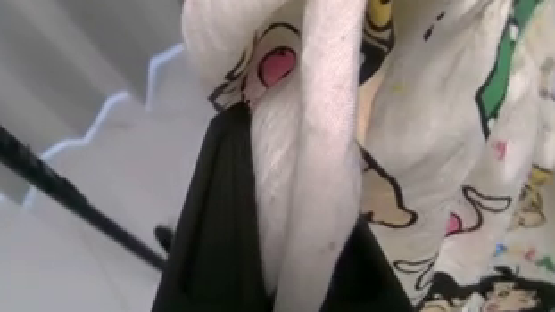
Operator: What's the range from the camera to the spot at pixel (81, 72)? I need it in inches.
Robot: ~55.2 inches
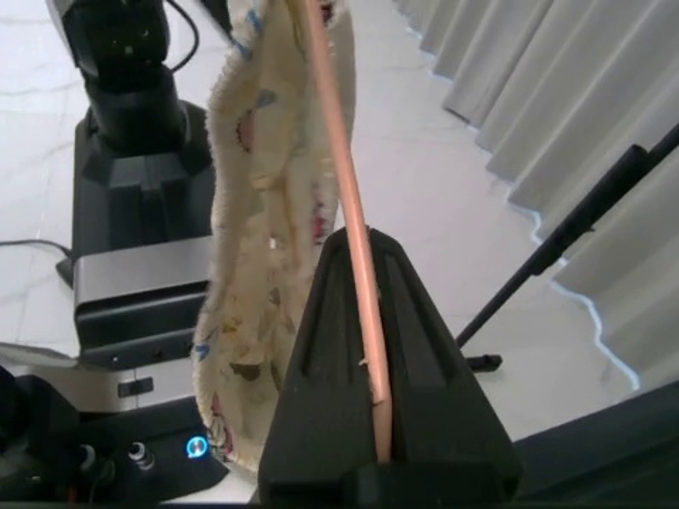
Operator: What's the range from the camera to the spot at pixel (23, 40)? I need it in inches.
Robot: ~61.5 inches
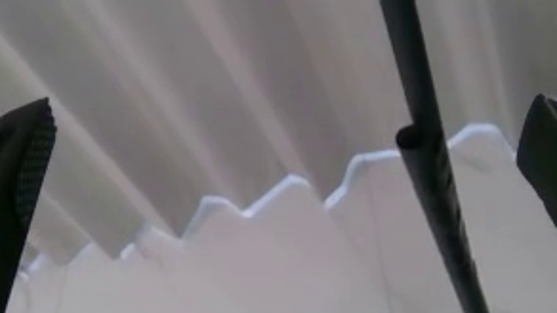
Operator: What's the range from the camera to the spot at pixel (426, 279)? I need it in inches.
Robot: ~47.1 inches
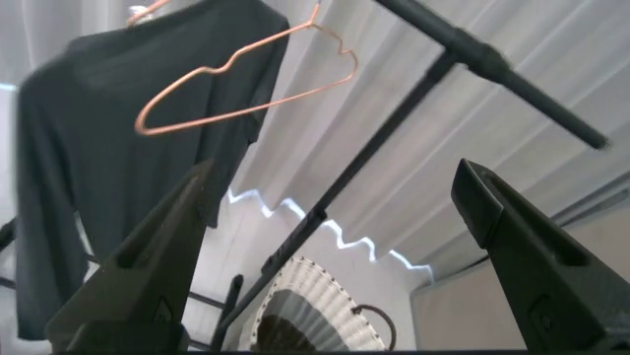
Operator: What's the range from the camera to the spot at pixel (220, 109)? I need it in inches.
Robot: ~22.5 inches
